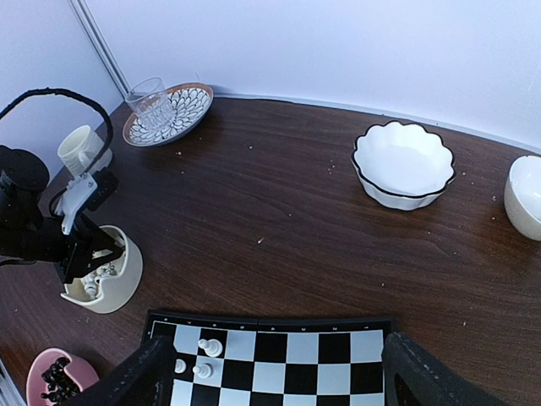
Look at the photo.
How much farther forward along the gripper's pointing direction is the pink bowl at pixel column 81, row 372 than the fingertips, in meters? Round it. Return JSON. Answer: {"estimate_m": 0.08}
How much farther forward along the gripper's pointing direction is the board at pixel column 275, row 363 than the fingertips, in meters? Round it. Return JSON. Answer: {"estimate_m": 0.10}
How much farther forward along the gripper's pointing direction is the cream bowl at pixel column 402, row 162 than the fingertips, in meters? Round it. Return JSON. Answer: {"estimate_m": 0.31}
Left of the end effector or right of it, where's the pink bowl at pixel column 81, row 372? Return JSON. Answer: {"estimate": "left"}
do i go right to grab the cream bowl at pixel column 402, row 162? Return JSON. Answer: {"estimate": true}
